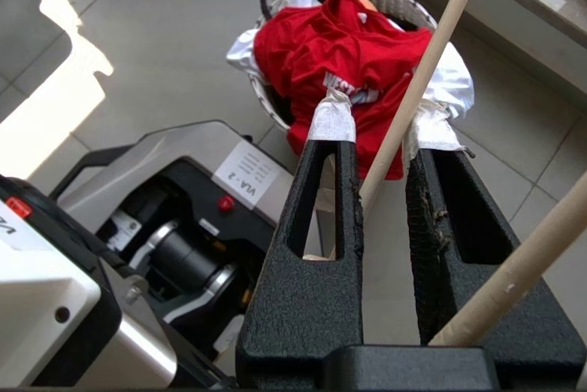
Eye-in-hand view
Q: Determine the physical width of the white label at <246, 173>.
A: 0.099 m.
